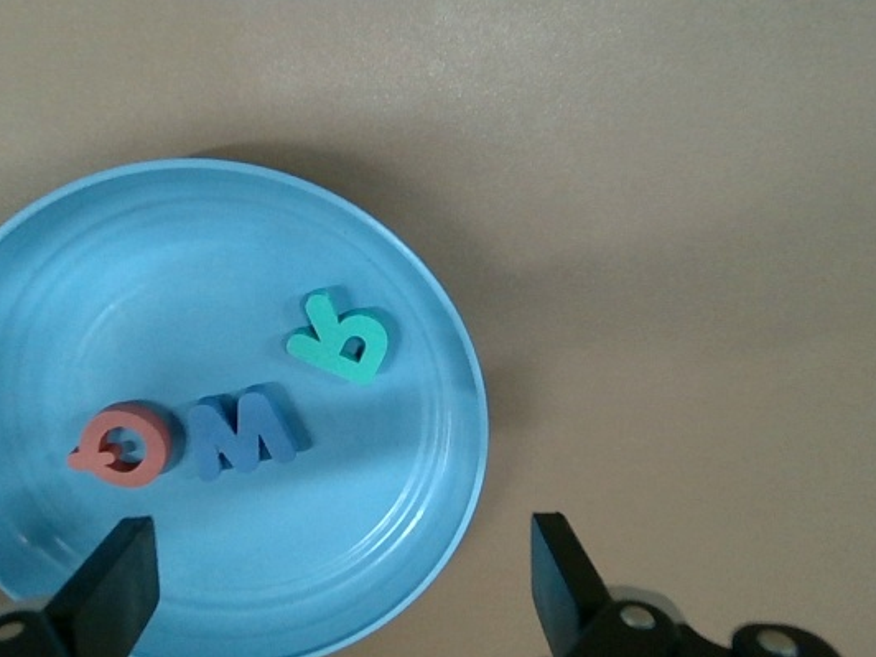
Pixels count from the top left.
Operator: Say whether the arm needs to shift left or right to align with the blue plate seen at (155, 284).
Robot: left
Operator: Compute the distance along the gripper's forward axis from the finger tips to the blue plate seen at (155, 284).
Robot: approx. 7.6 cm
